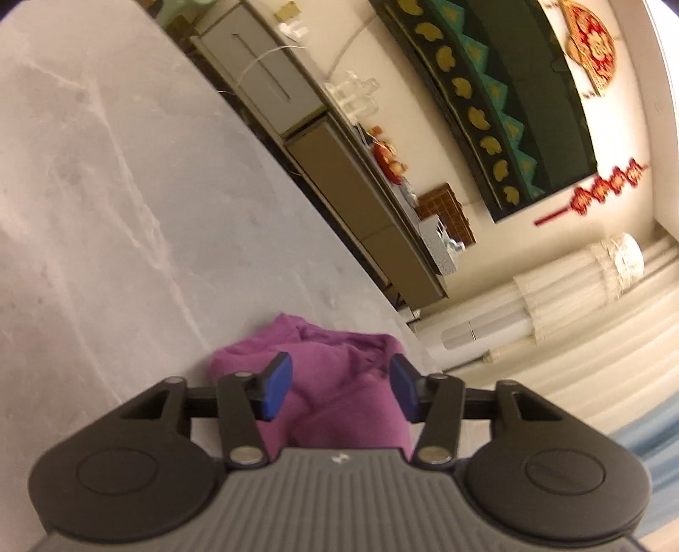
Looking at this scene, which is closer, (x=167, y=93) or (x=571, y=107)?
(x=167, y=93)

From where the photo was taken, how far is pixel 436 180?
5.428 feet

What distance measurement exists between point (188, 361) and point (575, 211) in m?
2.295

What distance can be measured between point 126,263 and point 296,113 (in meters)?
1.215

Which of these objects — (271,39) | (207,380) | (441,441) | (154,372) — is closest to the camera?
(441,441)

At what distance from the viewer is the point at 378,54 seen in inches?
48.34

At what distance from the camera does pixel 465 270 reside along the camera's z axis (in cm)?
203.7

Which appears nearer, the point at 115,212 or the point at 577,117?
the point at 115,212

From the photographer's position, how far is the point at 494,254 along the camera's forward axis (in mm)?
1931

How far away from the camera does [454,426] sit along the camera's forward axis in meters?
0.070

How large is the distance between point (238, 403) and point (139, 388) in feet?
0.313

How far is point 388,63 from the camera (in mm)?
1256

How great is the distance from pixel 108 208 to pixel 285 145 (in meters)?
1.204

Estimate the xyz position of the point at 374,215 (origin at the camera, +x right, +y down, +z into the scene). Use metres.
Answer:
(0.144, -0.341, 1.408)

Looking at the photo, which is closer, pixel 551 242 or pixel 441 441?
pixel 441 441

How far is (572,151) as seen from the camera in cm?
130.7

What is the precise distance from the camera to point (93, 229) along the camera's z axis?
139 mm

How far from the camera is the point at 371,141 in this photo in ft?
4.353

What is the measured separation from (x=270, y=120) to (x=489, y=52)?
109.6 cm

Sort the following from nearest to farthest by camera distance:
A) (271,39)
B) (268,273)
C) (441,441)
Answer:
1. (441,441)
2. (268,273)
3. (271,39)

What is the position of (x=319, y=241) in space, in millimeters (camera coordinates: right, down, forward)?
(-30, -65, 419)

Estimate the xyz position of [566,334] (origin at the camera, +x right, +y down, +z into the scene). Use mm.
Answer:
(1505, 297, 1710)

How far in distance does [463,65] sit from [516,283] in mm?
1319
